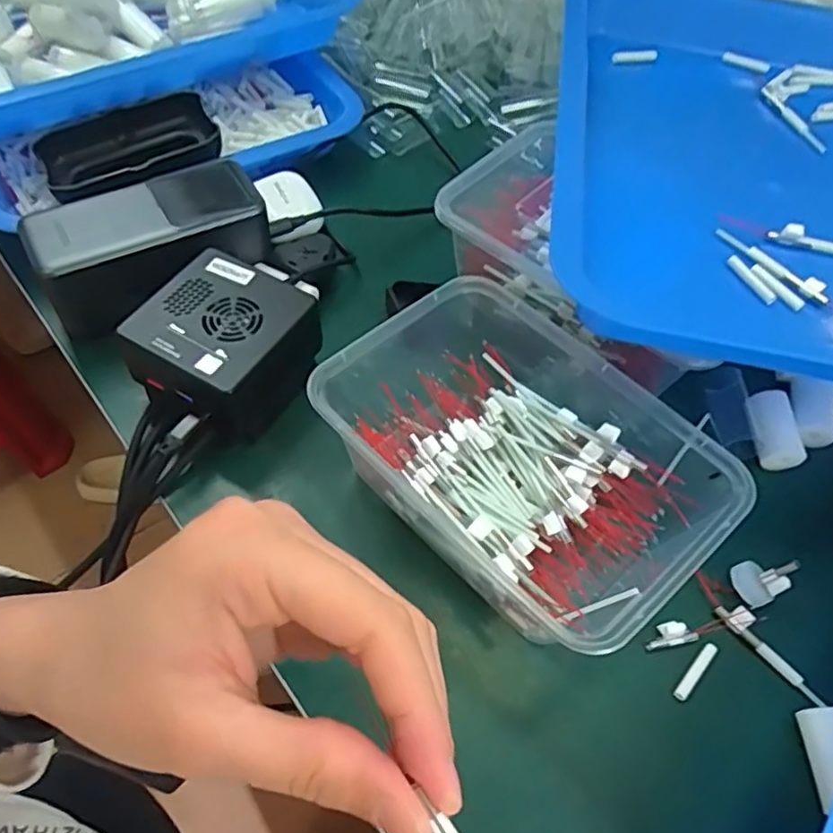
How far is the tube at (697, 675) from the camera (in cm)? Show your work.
Edge pixels: (714, 643), (677, 700)
Actual span: about 3.0 cm
Apparent span = sqrt((714 - 677)^2 + (700 - 643)^2) = 68 px
Focal length: about 630 px
Depth = focal length * actual span / apparent span = 630 * 3.0 / 68 = 27.8 cm
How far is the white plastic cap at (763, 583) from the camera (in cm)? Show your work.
Edge pixels: (729, 570), (797, 570)
Actual span: about 3.1 cm
Apparent span = 797 - 729 = 68 px
Depth = focal length * actual span / apparent span = 630 * 3.1 / 68 = 28.7 cm
